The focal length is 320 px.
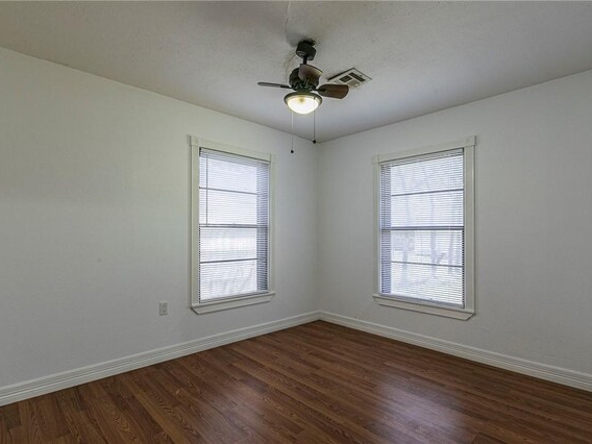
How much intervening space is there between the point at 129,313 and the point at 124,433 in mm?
1178

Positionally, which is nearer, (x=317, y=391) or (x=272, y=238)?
(x=317, y=391)

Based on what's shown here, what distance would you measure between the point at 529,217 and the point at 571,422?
1.66 m

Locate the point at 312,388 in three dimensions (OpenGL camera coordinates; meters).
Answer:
(0.13, -1.39, -2.71)

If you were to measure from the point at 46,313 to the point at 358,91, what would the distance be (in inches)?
133

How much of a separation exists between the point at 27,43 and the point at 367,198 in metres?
3.70

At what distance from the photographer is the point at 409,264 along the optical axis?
3949mm

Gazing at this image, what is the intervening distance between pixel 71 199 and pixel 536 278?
4.21 m

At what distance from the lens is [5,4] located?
198 centimetres

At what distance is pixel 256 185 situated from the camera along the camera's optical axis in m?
4.19

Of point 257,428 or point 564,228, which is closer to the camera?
point 257,428

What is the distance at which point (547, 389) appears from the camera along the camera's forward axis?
277cm

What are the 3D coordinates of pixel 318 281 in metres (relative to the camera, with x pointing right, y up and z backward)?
(0.33, -0.91, -4.93)

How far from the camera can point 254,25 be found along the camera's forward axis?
2.19 m

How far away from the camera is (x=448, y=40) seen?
237 cm

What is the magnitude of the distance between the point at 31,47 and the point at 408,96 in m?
3.27

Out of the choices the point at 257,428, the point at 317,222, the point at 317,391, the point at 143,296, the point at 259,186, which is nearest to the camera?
the point at 257,428

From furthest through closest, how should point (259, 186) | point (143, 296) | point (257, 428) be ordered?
point (259, 186)
point (143, 296)
point (257, 428)

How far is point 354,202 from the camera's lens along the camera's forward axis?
14.7 feet

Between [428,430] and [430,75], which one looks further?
[430,75]

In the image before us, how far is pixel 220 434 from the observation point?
2.10 m

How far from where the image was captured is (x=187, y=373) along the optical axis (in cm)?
297

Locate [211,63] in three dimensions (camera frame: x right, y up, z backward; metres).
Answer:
(-0.70, 1.31, -2.67)
